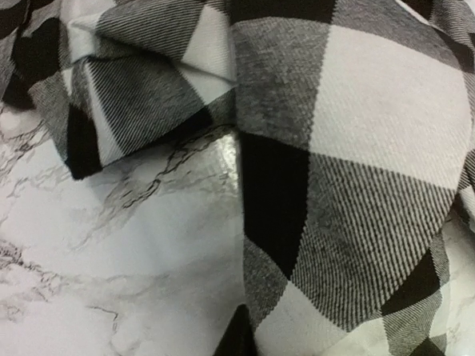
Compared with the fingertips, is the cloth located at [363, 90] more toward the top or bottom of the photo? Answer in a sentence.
The cloth located at [363, 90] is closer to the top edge than the fingertips.
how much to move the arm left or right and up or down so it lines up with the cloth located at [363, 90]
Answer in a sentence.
Aiming the tool tip at the cloth located at [363, 90] without moving forward requires 1.0in right and 3.2in up.
